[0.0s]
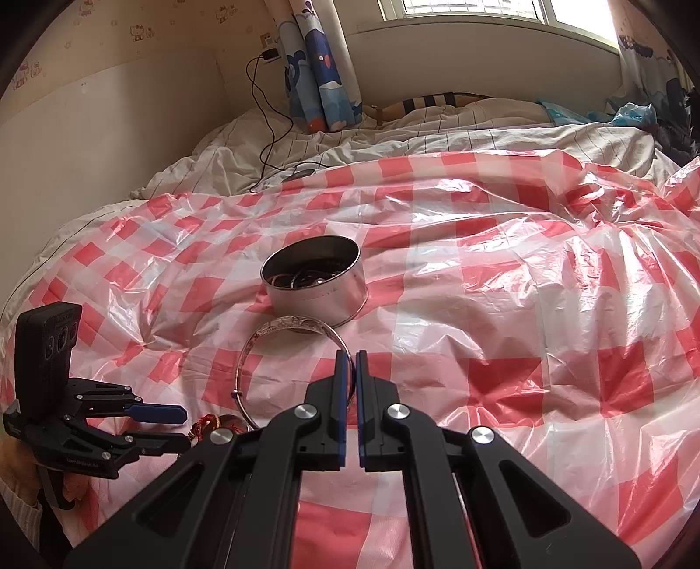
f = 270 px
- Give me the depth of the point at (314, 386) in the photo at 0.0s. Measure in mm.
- 97 mm, roughly.
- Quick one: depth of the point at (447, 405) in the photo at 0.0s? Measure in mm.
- The point at (447, 405) in the photo at 0.0s sits about 154 mm away.
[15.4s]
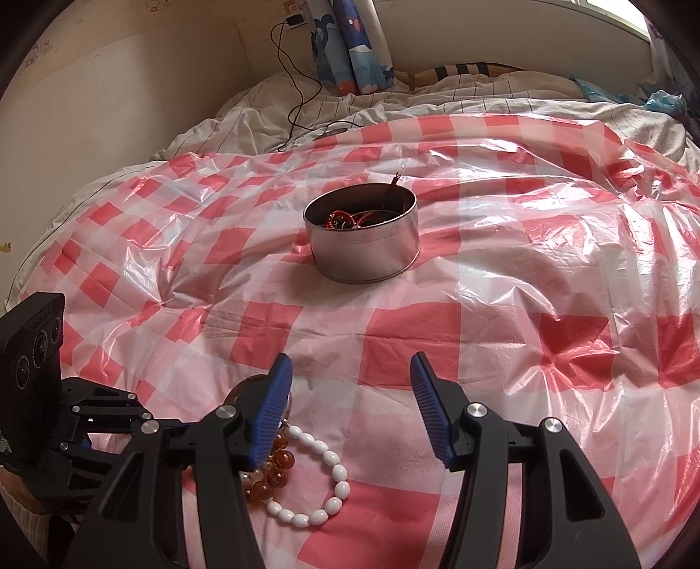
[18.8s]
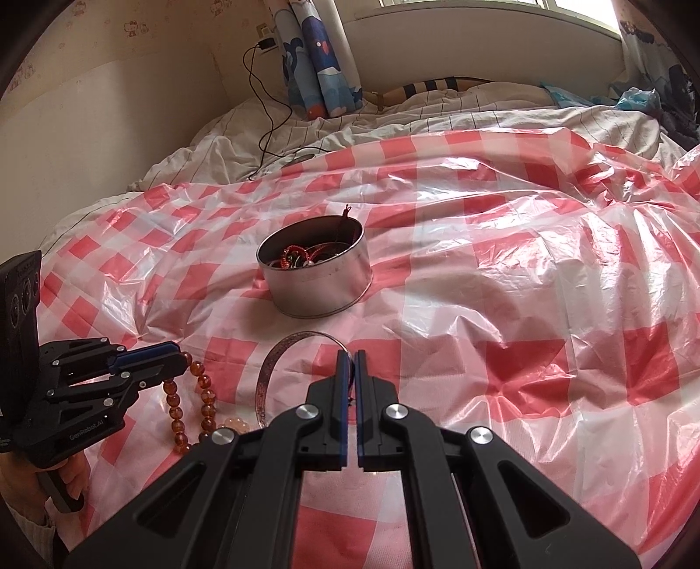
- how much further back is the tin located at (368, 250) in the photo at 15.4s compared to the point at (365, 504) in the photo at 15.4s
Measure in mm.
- 95 mm, approximately.
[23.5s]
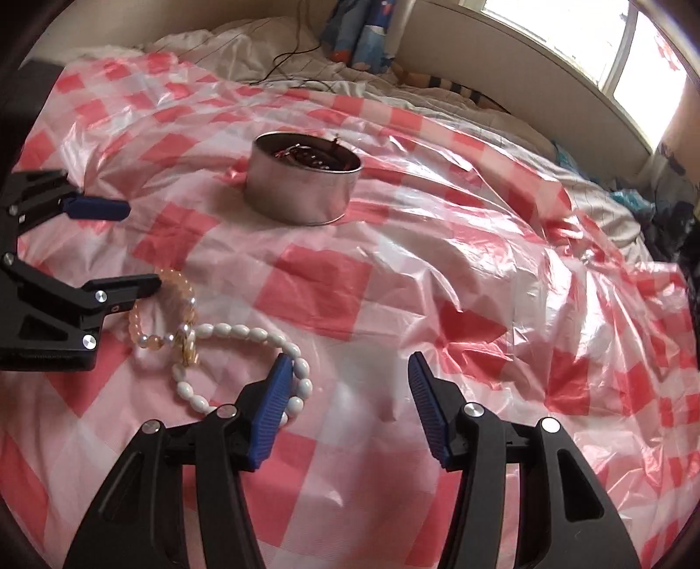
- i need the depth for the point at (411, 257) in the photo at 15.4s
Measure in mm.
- 216 mm from the camera.
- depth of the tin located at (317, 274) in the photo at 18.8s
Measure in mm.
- Around 199 mm.
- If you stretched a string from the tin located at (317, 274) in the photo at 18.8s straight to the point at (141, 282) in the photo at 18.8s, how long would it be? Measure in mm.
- roughly 344 mm
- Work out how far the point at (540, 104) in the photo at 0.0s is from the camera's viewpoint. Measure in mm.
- It's about 564 mm away.
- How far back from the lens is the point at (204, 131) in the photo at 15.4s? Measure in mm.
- Its depth is about 537 mm.
